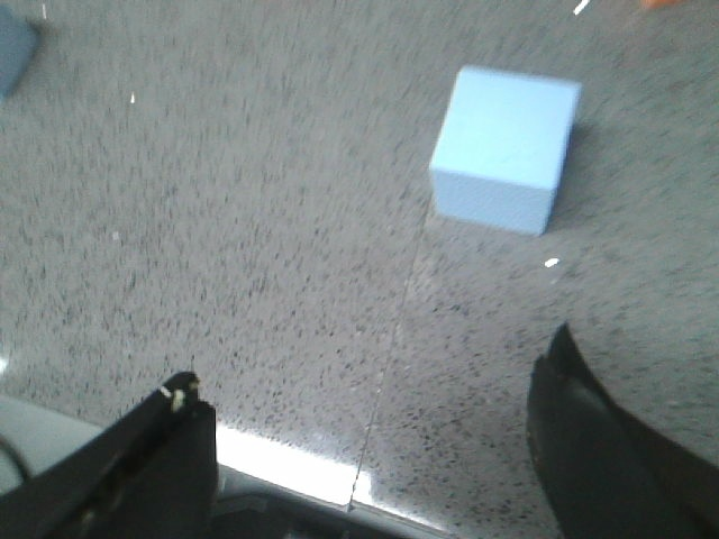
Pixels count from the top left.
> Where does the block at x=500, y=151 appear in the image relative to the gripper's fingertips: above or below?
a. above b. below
a
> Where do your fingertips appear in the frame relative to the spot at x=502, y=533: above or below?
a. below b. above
b
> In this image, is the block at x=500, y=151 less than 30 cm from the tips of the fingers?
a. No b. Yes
b
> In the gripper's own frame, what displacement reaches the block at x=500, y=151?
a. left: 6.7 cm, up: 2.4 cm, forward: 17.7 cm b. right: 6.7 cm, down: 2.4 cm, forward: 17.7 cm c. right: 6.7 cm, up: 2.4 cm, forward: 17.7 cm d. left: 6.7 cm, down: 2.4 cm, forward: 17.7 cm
c
